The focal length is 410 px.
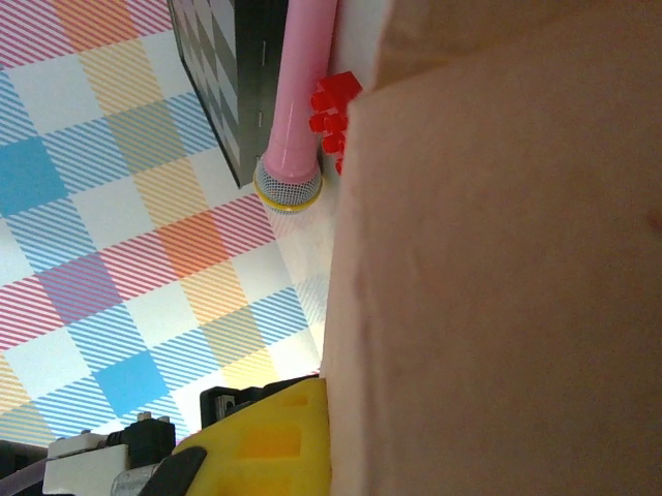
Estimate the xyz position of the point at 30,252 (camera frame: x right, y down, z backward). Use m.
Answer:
(-0.421, 0.005, -0.573)

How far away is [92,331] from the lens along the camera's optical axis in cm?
61.8

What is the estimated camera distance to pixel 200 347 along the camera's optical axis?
0.679 m

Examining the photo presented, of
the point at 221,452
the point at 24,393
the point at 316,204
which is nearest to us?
the point at 221,452

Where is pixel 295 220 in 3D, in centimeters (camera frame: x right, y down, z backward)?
(-3.5, -3.3, -46.2)

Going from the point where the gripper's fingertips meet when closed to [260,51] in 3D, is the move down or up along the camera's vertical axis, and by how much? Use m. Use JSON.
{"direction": "up", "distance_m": 0.159}

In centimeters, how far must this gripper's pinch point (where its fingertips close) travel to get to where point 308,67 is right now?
17.6

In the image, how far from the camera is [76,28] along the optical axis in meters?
0.547

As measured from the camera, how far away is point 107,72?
1.865ft

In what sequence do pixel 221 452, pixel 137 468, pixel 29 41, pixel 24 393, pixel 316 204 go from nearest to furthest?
pixel 221 452
pixel 137 468
pixel 316 204
pixel 29 41
pixel 24 393

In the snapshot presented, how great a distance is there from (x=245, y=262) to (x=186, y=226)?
0.365ft

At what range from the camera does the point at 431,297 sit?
0.205 feet

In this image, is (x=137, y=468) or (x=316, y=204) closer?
(x=137, y=468)

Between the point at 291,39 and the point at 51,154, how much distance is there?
513mm

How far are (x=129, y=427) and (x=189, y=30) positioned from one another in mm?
336

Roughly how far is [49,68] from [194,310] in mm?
399

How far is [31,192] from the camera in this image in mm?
561

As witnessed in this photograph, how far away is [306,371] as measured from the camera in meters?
0.757

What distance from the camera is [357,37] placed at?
0.633 ft

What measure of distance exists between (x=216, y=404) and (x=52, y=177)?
20.44 inches

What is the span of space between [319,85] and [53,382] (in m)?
0.643

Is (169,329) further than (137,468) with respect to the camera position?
Yes

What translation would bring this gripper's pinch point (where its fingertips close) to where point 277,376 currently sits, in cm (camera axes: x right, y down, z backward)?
(-9.0, 19.6, -64.5)

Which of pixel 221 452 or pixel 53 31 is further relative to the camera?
pixel 53 31

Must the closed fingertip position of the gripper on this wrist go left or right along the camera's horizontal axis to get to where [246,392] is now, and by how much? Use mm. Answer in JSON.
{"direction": "left", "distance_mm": 46}

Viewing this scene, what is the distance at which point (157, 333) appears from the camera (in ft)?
2.138

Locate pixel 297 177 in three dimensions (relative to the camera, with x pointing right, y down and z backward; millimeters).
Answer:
(-20, -50, -281)
